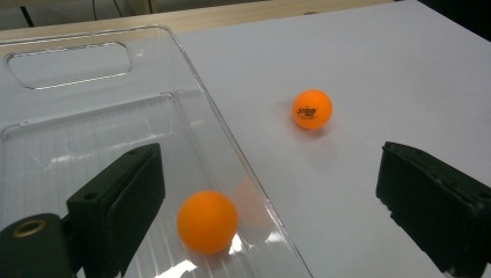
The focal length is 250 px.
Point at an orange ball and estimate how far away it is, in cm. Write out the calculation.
Location: (206, 217)
Opposite edges: (193, 249), (221, 193)
Size in the image = sqrt((221 - 193)^2 + (249 - 193)^2) = 63 px
True size ≈ 3.9 cm
Depth = focal length * true size / size in the image = 250 * 3.9 / 63 = 15.5 cm
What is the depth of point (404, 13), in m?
0.482
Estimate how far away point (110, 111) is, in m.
0.247
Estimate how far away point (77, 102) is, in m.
0.238
